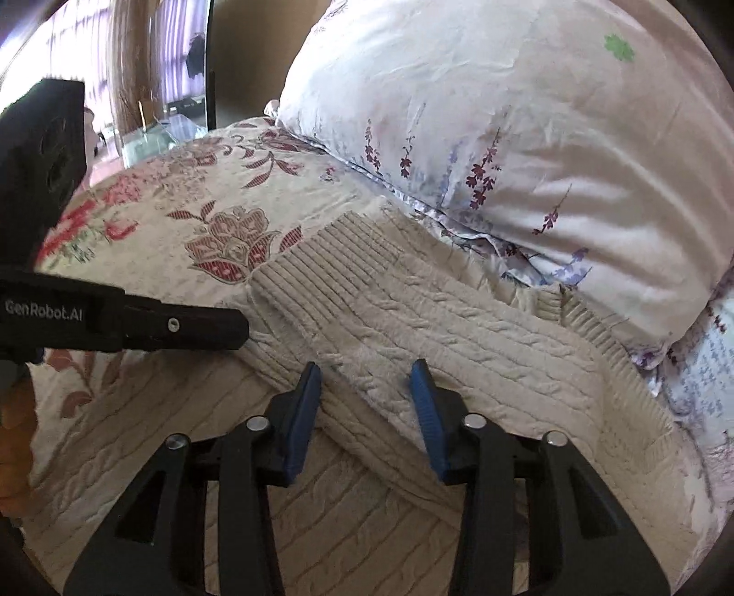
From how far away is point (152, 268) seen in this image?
0.160 metres

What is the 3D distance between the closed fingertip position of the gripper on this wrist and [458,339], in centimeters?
5.0

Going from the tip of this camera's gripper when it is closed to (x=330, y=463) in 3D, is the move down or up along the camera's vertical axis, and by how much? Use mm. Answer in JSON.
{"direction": "down", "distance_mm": 36}

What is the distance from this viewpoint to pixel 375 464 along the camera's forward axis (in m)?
0.108

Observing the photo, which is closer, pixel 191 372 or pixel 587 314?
pixel 191 372

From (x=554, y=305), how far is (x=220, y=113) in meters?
0.802

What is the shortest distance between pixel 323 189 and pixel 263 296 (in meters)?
0.149

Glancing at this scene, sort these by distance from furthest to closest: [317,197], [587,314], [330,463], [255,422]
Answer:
[317,197], [587,314], [330,463], [255,422]

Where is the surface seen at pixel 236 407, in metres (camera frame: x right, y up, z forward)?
(-0.060, -0.051, 0.114)

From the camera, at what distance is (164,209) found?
7.96 inches

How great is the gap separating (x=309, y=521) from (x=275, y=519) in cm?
1.5

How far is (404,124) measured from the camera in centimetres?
18.8

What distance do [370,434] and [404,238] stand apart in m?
0.124

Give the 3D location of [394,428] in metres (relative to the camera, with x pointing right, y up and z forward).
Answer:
(0.012, -0.058, 0.115)

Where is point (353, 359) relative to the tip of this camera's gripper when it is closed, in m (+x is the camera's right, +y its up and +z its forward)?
(-0.007, 0.007, 0.001)

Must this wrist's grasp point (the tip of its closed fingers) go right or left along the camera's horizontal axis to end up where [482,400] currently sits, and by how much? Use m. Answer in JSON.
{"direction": "right", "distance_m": 0.053}

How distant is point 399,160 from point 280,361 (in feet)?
0.593

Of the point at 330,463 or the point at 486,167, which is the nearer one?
the point at 330,463

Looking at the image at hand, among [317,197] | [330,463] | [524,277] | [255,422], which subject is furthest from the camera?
[317,197]

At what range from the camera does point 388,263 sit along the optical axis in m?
0.167

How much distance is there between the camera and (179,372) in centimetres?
11.7

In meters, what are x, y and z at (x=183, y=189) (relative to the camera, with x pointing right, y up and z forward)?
(-0.184, 0.109, 0.226)

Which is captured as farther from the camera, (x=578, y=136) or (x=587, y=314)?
(x=587, y=314)

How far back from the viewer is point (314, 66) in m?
0.221

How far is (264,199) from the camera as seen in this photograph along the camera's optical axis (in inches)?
8.95

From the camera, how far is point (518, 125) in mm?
137
